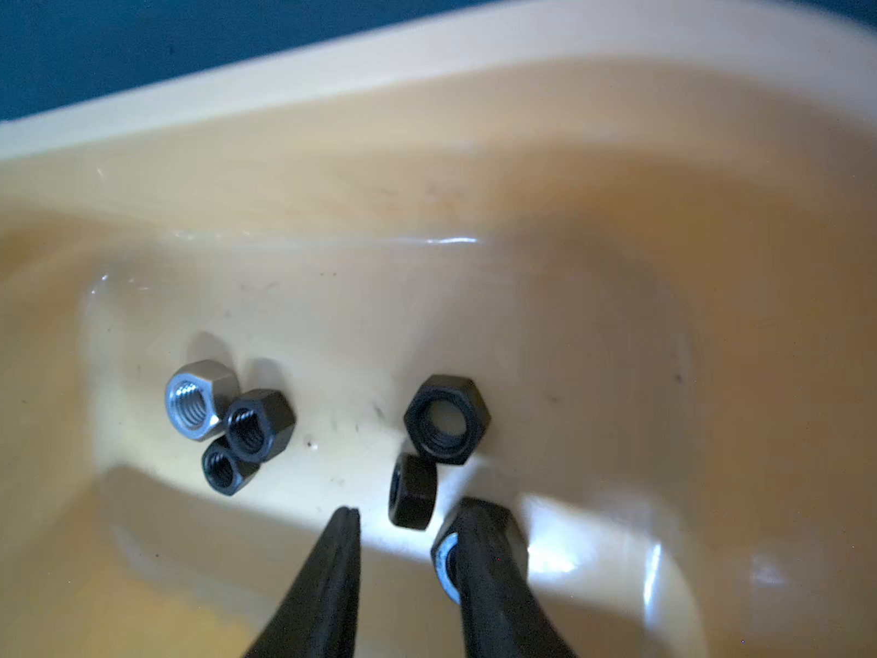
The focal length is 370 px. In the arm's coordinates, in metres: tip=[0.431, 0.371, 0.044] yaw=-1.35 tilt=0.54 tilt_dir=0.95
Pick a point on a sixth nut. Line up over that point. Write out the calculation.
Sixth nut: at (445, 561)
Spot straight below the gripper: (411, 516)
Offset right in the picture ≈ 0.009 m
Offset up in the picture ≈ -0.009 m
Picture right, in the arm's axes = (cos(yaw), sin(yaw)) = (cos(-1.35), sin(-1.35)) = (0.219, -0.976)
Picture up, in the arm's axes = (-sin(yaw), cos(yaw)) = (0.976, 0.219)
Move = offset right × picture right + offset up × picture up = 0.009 × (0.219, -0.976) + (-0.009) × (0.976, 0.219) = (-0.007, -0.011) m
Target = tip + move = (0.431, 0.371) + (-0.007, -0.011) = (0.424, 0.360) m
Length of the move = √((-0.007)² + (-0.011)²) = 0.013 m
Already lined up (within 0.02 m)? 0.013 < 0.02, so yes
